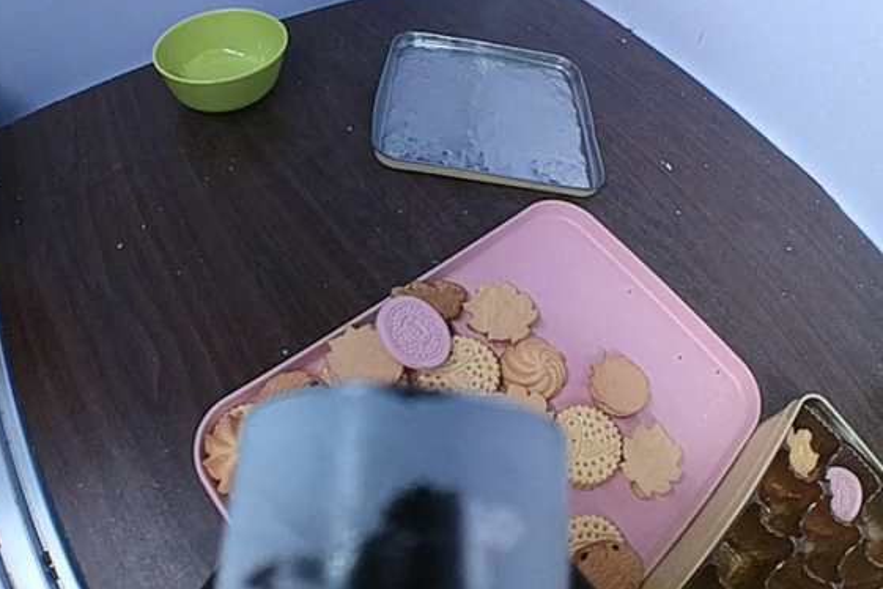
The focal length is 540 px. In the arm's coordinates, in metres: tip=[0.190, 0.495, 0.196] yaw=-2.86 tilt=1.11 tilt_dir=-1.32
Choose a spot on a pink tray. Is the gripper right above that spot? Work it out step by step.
Pink tray: pixel (602, 301)
Spot straight below the gripper: (372, 574)
Error right in the image ≈ 0.151 m
Error up in the image ≈ 0.163 m
Image right, in the arm's axes = (cos(yaw), sin(yaw)) = (cos(-2.86), sin(-2.86)) = (-0.961, -0.278)
Image up, in the arm's axes = (-sin(yaw), cos(yaw)) = (0.278, -0.961)
Move = error right × image right + error up × image up = 0.151 × (-0.961, -0.278) + 0.163 × (0.278, -0.961) = (-0.100, -0.199) m
Target = tip + move = (0.190, 0.495) + (-0.100, -0.199) = (0.090, 0.296) m
Length of the move = √((-0.100)² + (-0.199)²) = 0.223 m
Lined up (within 0.02 m)? 0.223 ≥ 0.02, so no
